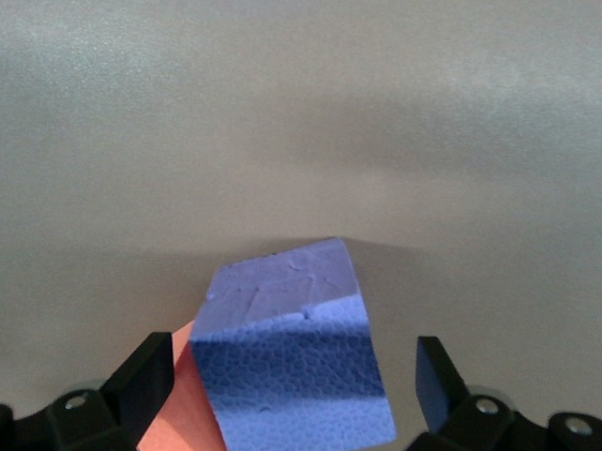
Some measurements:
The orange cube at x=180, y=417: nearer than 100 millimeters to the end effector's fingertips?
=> Yes
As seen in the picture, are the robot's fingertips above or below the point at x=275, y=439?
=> Above
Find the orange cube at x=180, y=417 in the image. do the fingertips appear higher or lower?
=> Higher
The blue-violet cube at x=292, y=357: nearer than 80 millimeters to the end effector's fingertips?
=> Yes
